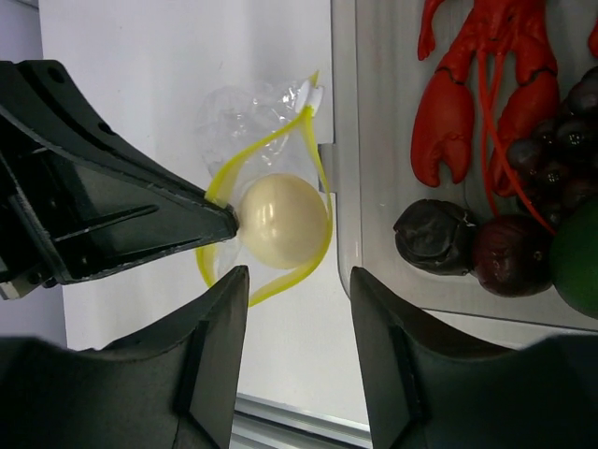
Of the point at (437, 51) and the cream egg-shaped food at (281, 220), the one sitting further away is the point at (437, 51).
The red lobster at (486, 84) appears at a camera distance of 23 centimetres.
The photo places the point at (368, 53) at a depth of 32 centimetres.
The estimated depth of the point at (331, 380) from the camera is 36 centimetres.
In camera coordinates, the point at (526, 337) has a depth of 27 centimetres.
